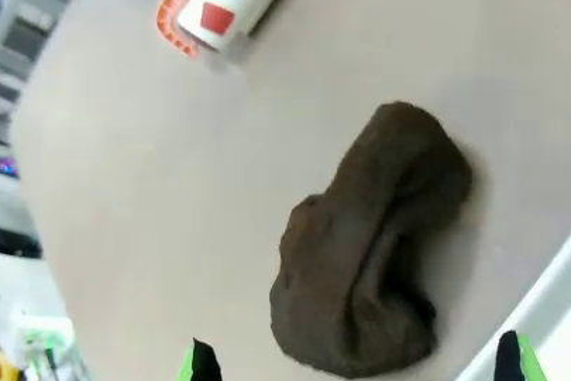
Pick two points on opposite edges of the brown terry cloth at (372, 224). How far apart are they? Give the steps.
True span ~ 13.1 cm
Endpoints: (339, 374), (400, 101)
Span in pixels = sqrt((400 - 339)**2 + (374 - 101)**2) = 280 px
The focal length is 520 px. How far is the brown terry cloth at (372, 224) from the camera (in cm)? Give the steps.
Depth = focal length * true span / span in pixels = 520 * 13.1 / 280 = 24.3 cm
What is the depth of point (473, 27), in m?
0.29
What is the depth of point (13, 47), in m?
1.80
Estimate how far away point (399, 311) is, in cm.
23.2
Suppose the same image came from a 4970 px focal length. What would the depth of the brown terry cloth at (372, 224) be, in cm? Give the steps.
Depth = focal length * true span / span in pixels = 4970 * 13.1 / 280 = 232.5 cm
